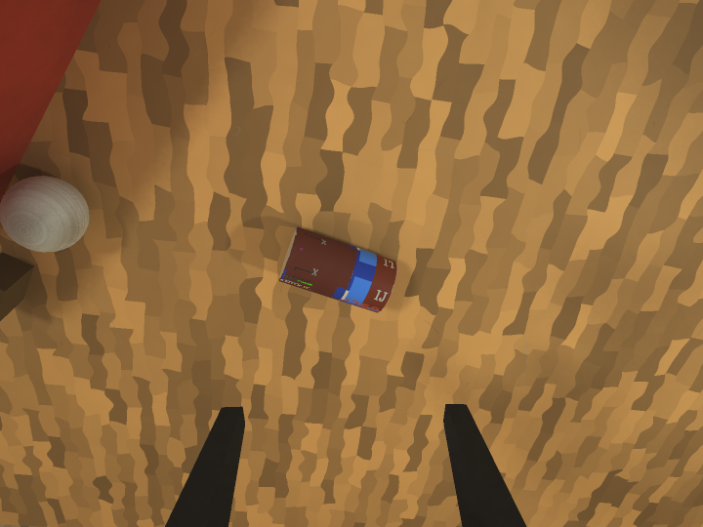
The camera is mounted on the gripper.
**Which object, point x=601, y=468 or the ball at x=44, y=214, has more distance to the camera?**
point x=601, y=468

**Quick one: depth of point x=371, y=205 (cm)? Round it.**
28

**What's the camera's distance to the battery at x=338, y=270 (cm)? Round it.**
26

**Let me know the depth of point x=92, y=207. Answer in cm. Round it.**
28

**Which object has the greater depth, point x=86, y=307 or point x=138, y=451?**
point x=138, y=451

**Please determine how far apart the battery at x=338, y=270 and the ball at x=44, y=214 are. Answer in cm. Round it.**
15

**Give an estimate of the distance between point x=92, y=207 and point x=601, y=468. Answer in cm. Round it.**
43

